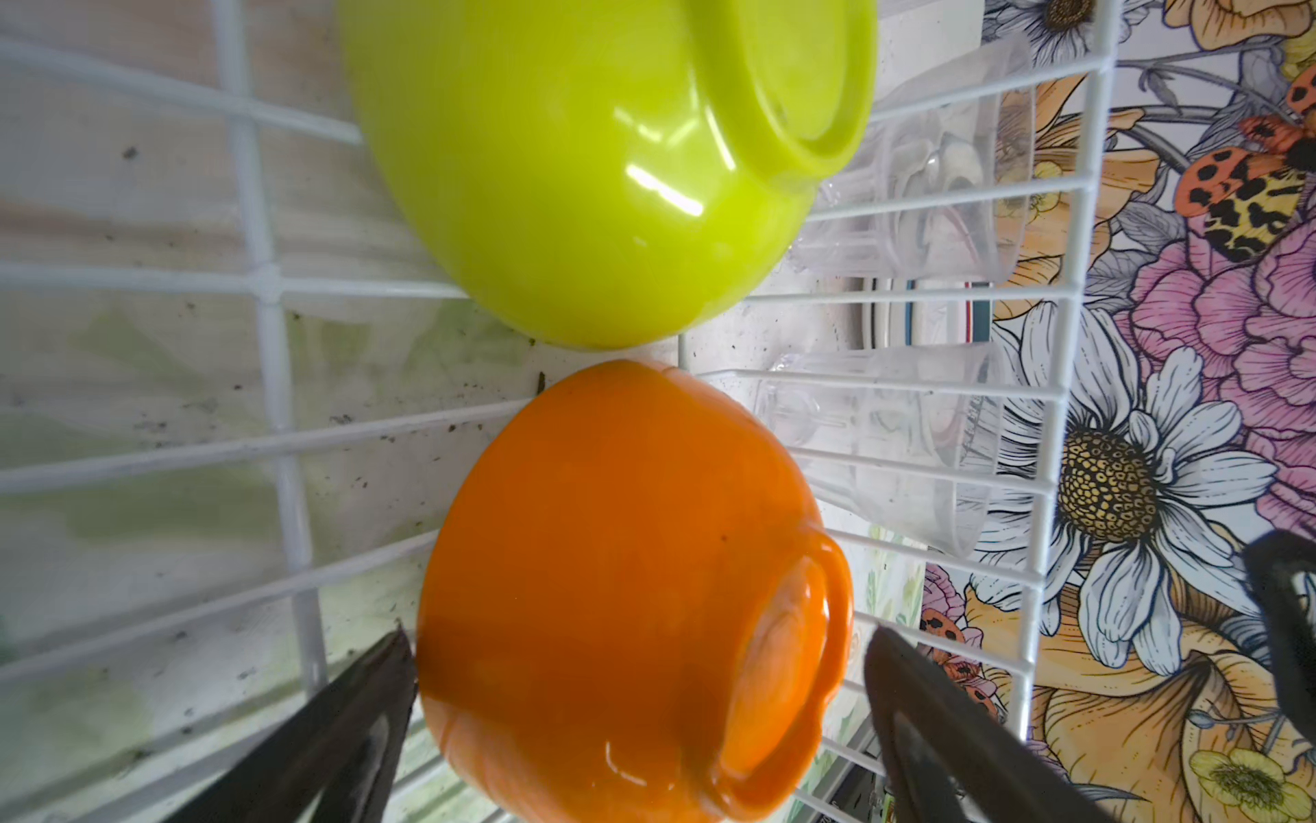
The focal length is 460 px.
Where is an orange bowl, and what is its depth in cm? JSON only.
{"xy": [613, 570], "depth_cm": 8.5}
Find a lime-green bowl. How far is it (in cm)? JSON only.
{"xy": [570, 177], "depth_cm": 7.2}
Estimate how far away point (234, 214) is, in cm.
9.2
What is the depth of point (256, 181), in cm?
9.4
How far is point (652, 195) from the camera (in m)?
0.075
